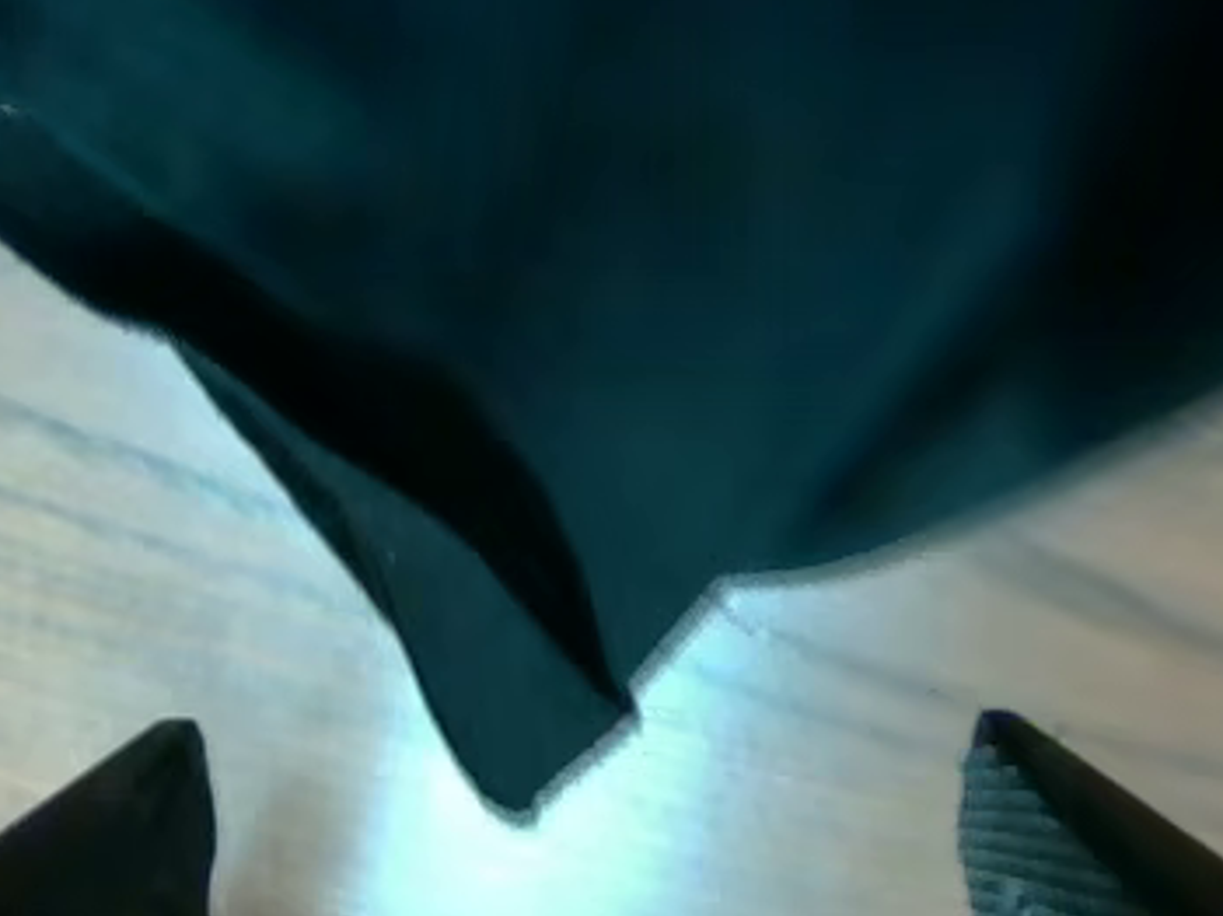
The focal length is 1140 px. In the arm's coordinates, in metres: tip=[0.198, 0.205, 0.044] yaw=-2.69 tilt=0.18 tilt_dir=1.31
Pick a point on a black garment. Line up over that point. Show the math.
Black garment: pixel (704, 148)
Spot straight below the gripper: (626, 493)
Error right in the picture ≈ 0.007 m
Error up in the picture ≈ 0.040 m
Picture right, in the arm's axes = (cos(yaw), sin(yaw)) = (cos(-2.69), sin(-2.69)) = (-0.900, -0.436)
Picture up, in the arm's axes = (-sin(yaw), cos(yaw)) = (0.436, -0.900)
Move = error right · picture right + error up · picture up = 0.007 · (-0.900, -0.436) + 0.040 · (0.436, -0.900) = (0.011, -0.039) m
Goal = tip + move = (0.198, 0.205) + (0.011, -0.039) = (0.209, 0.166) m
Length of the move = √(0.011² + (-0.039)²) = 0.041 m
Lined up before moving (within 0.02 m)? 0.041 ≥ 0.02, so no
